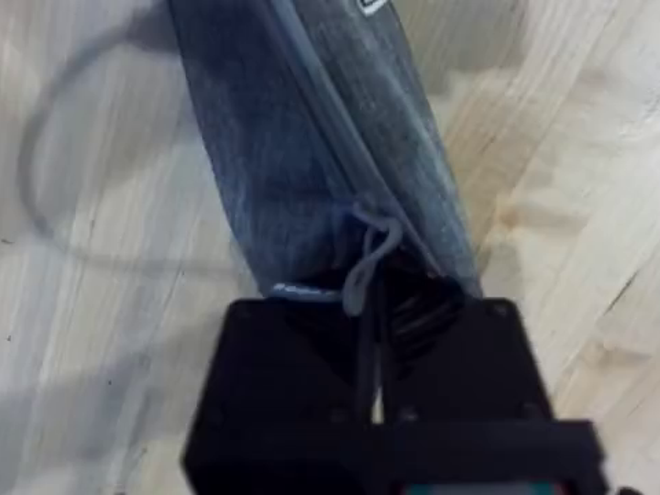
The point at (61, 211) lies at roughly 0.25 m from the camera.
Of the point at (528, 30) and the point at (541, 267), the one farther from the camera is the point at (541, 267).
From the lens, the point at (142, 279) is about 0.27 m away.
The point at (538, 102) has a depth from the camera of 0.23 m.
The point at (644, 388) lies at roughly 0.30 m from the camera.
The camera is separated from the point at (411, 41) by 0.22 m.
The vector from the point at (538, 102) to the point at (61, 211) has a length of 0.23 m.
